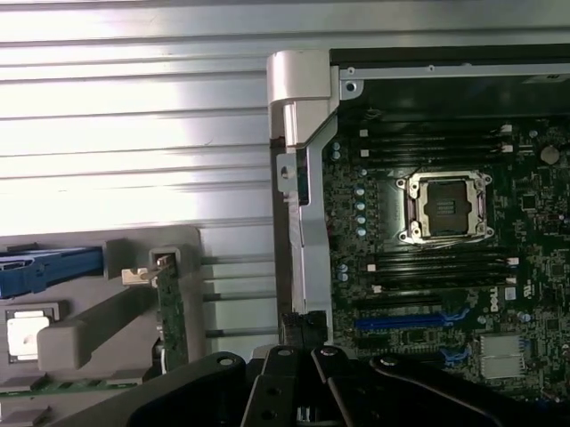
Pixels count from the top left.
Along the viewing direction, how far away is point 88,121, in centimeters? 37
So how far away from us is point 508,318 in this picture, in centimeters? 37
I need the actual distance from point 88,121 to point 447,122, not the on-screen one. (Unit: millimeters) 380
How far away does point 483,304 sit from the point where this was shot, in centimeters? 37
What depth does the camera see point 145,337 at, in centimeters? 37
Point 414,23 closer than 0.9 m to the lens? yep
